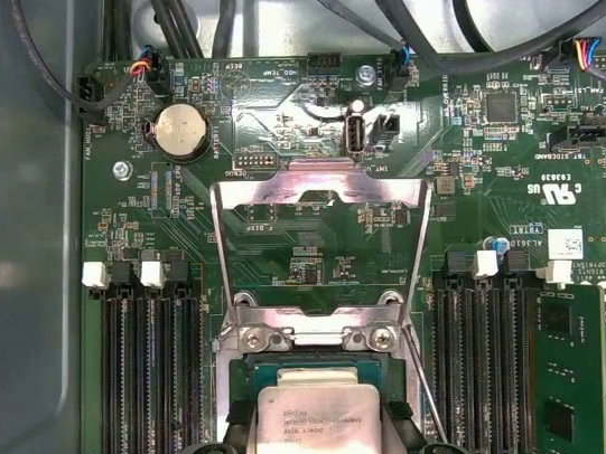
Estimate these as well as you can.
**Question:** depth of the cpu cover at (x=317, y=183)
**Answer:** Its depth is about 168 mm.

**Question:** Give the depth of point (x=121, y=327) relative to the camera.
**Answer:** I'd estimate 163 mm.

**Question:** Distance of the cpu cover at (x=317, y=183) relative to point (x=49, y=109)?
**Answer:** I'd say 99 mm.

**Question:** Estimate, in the real 3D scene, the distance from point (x=361, y=296) to point (x=541, y=443).
**Answer:** Roughly 80 mm.

**Question:** Is point (x=541, y=443) or point (x=12, y=329) the nearer one?
**Answer:** Going with point (x=12, y=329).

**Question:** Depth to point (x=3, y=29), please.
**Answer:** The camera is 132 mm from point (x=3, y=29).

**Question:** how far away is point (x=3, y=29) from point (x=246, y=302)
**Answer:** The distance is about 116 mm.

**Question:** depth of point (x=361, y=296)
**Answer:** 166 mm, roughly.

